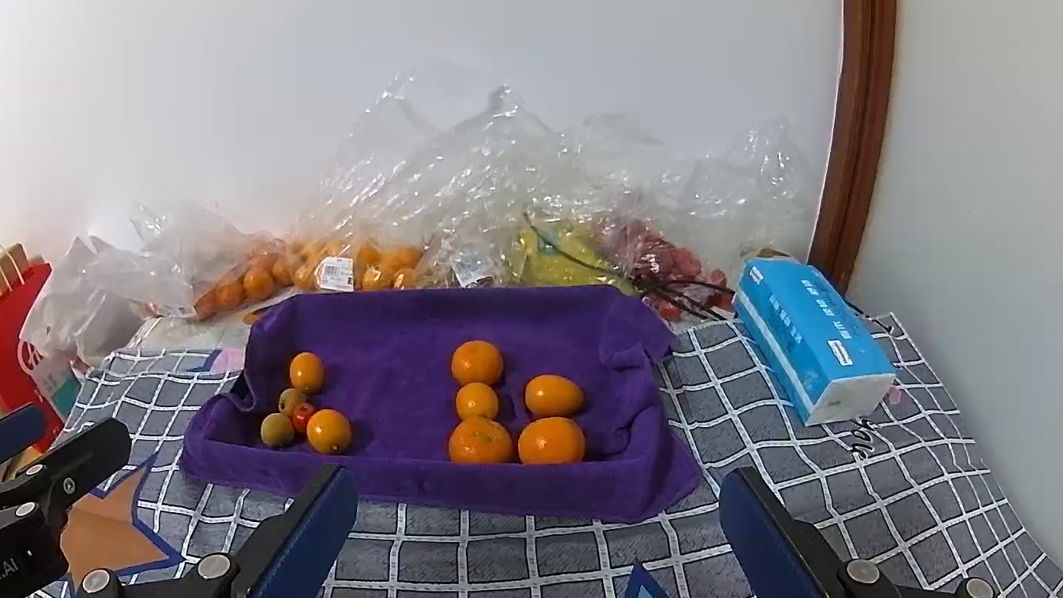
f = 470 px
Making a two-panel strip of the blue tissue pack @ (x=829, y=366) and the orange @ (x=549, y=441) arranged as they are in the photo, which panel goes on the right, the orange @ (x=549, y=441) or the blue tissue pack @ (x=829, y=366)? The blue tissue pack.
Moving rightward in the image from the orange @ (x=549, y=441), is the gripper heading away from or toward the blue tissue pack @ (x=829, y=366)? Toward.
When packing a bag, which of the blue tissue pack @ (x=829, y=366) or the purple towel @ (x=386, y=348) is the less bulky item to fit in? The blue tissue pack.
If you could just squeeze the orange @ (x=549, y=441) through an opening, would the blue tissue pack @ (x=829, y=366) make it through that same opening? No.
